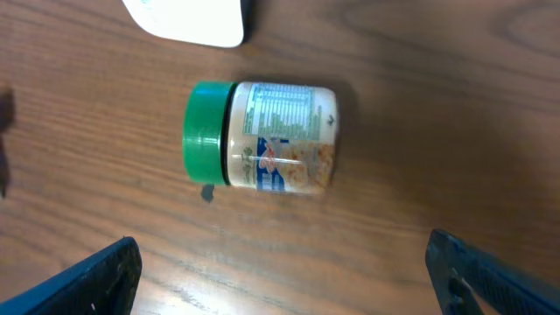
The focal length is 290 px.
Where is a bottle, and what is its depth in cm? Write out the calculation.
Location: (261, 126)
Edge pixels: (184, 130), (334, 142)
Span in pixels = sqrt((334 - 184)^2 + (142 - 130)^2) = 150 px
True span: about 8.2 cm
Distance from the camera = focal length * true span / span in pixels = 290 * 8.2 / 150 = 15.9 cm
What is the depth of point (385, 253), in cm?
20.1
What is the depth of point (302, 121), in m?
0.15
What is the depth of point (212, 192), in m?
0.21
